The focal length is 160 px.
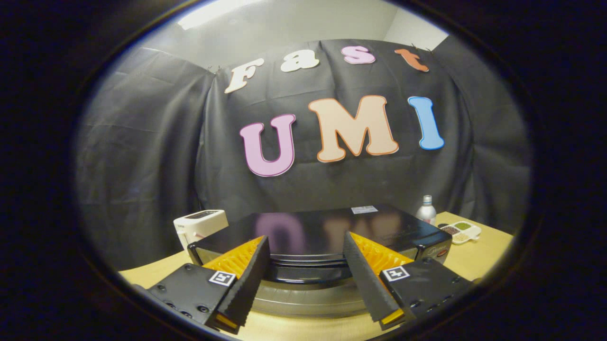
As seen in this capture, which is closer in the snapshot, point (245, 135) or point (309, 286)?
point (309, 286)

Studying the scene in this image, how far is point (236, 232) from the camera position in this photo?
214 millimetres

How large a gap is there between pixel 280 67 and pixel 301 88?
0.27m

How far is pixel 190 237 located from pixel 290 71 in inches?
38.00

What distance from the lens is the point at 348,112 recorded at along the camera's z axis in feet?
1.92

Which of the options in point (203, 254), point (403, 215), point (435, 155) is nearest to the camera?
point (203, 254)

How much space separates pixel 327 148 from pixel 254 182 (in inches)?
14.99

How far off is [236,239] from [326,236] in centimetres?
12.5

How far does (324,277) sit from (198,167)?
0.91m

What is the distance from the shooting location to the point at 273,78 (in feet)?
2.23

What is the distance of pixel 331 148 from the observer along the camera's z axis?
60.9cm

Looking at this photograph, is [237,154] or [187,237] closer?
[187,237]

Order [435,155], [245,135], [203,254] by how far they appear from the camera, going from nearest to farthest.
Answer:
[203,254] → [435,155] → [245,135]

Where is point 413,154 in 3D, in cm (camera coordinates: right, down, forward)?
(45.7, -10.9, 54.9)

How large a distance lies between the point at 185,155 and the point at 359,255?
0.91 metres

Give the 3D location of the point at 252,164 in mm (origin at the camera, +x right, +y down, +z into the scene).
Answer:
(-261, -65, 700)

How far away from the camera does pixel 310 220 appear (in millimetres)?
259

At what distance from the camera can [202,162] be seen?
74.3 centimetres

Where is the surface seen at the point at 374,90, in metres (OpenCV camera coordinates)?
(0.313, -0.457, 0.563)

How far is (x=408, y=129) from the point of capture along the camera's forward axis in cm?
54.4

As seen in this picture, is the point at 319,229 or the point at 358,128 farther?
the point at 358,128

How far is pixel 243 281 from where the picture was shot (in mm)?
64

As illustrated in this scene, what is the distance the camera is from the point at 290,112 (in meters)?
0.65
